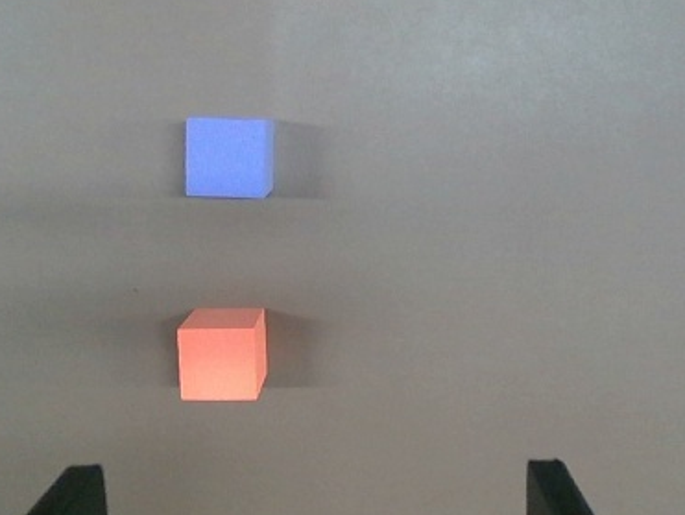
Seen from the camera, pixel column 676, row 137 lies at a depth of 58.6 cm.
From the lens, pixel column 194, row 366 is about 58.2 cm away.
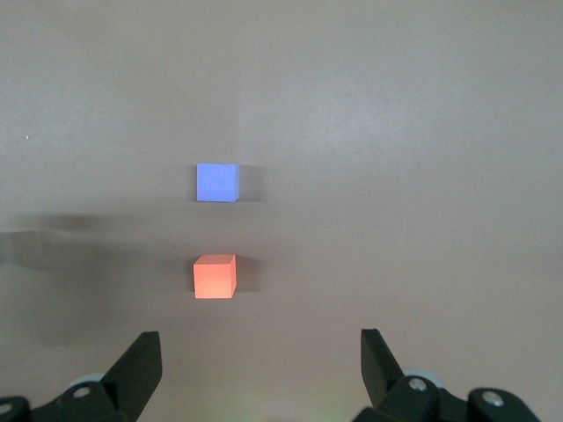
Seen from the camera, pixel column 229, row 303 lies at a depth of 64.3 cm.
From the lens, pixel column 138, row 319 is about 65.0 cm away.
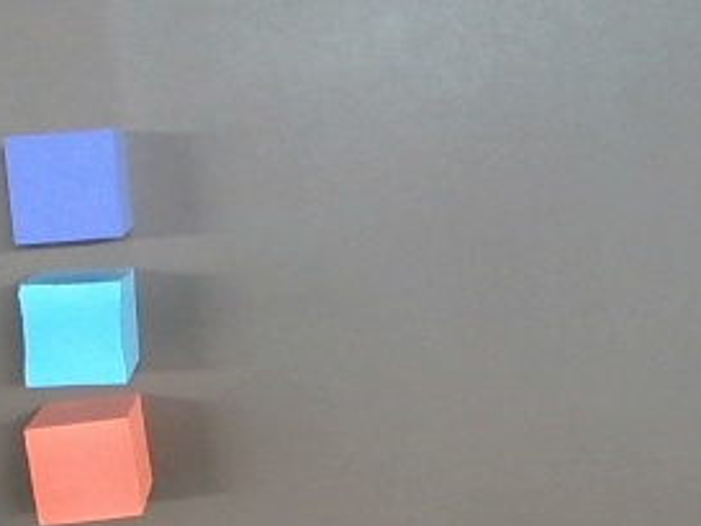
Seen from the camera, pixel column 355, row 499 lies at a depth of 64.5 cm.
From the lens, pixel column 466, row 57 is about 61.3 cm away.
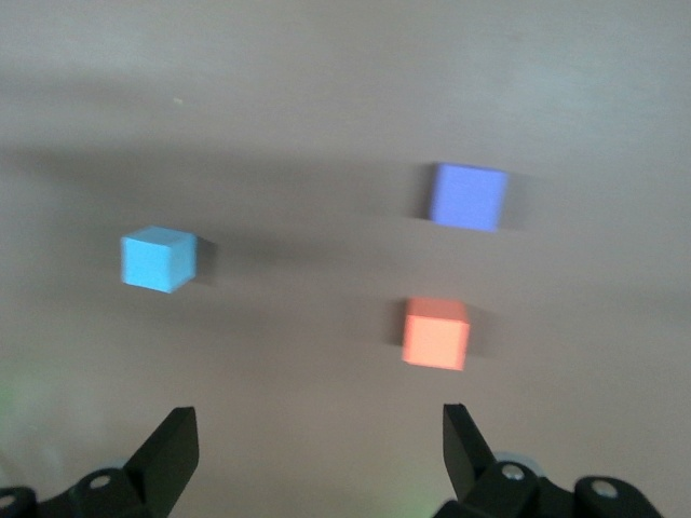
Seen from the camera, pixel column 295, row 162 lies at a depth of 49.2 cm.
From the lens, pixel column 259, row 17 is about 44.9 cm away.
